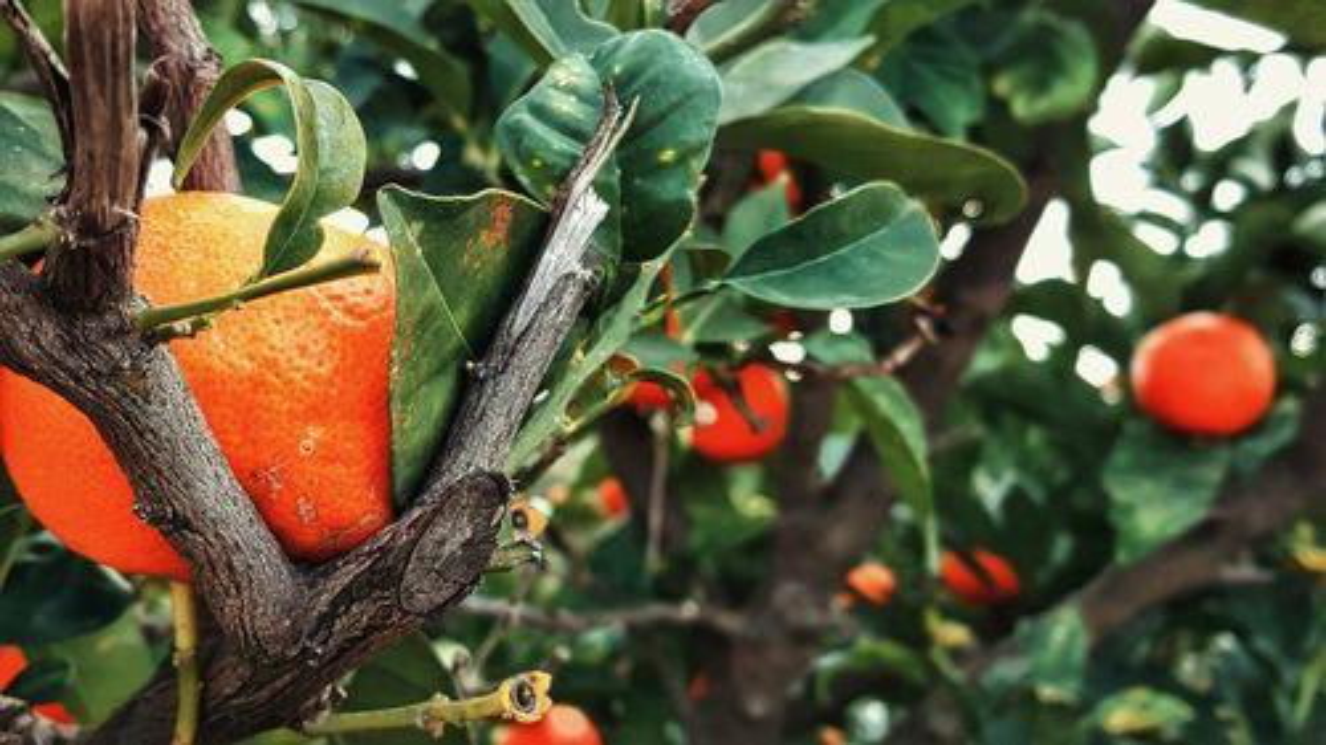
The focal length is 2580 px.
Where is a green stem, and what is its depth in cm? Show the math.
Pixel: (258, 290)
Opposite edges: (139, 324), (377, 258)
Size in the image = sqrt((377 - 139)**2 + (324 - 258)**2) = 247 px
Actual size ~ 3.9 cm
Depth = focal length * actual size / size in the image = 2580 * 3.9 / 247 = 40.7 cm
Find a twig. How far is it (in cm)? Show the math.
Pixel: (534, 316)
Opposite edges: (449, 481), (629, 110)
Size in the image = sqrt((629 - 449)**2 + (481 - 110)**2) = 412 px
Actual size ~ 7.3 cm
Depth = focal length * actual size / size in the image = 2580 * 7.3 / 412 = 45.7 cm
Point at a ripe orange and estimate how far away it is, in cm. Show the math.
Pixel: (1205, 375)
Opposite edges: (1133, 367), (1274, 380)
Size in the image = sqrt((1274 - 1133)**2 + (380 - 367)**2) = 142 px
Actual size ~ 6.1 cm
Depth = focal length * actual size / size in the image = 2580 * 6.1 / 142 = 110.8 cm
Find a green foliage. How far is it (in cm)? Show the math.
Pixel: (314, 149)
Opposite edges: (253, 62), (316, 253)
Size in the image = sqrt((316 - 253)**2 + (253 - 62)**2) = 201 px
Actual size ~ 3.3 cm
Depth = focal length * actual size / size in the image = 2580 * 3.3 / 201 = 42.4 cm
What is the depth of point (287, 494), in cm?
45.5
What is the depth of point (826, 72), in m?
0.65
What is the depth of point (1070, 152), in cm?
96.2
